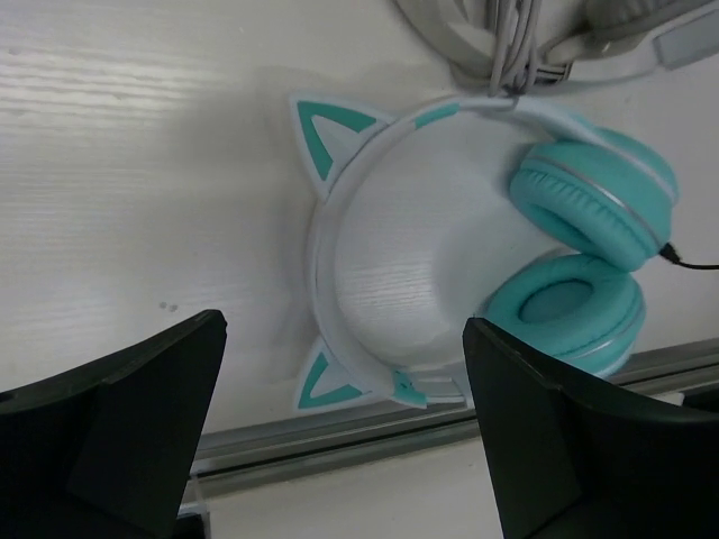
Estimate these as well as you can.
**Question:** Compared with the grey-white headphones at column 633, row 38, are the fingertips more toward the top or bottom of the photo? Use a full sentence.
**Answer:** The fingertips are nearer the bottom of the photo than the grey-white headphones at column 633, row 38.

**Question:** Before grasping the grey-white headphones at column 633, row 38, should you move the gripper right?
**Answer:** yep

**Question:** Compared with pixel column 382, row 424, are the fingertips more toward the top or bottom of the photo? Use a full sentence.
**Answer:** The fingertips are nearer the top of the photo than pixel column 382, row 424.

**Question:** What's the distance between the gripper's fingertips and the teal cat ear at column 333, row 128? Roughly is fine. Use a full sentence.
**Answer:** The gap from the gripper tips to the teal cat ear at column 333, row 128 is around 10 cm.

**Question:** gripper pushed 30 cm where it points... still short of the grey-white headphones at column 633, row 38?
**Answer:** nope

